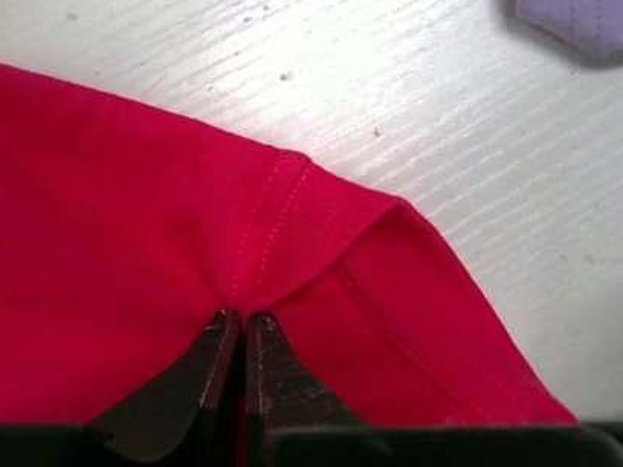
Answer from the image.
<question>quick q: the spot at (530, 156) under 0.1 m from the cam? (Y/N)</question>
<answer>N</answer>
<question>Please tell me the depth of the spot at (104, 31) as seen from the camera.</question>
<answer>Estimated at 0.152 m.</answer>
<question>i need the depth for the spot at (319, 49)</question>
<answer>The camera is 0.158 m from the spot at (319, 49).</answer>
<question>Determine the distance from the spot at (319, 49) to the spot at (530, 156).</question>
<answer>Around 0.063 m, point to point.</answer>
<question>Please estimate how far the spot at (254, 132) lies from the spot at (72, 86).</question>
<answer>Straight line: 0.047 m.</answer>
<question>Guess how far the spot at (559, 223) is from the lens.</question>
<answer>Roughly 0.166 m from the viewpoint.</answer>
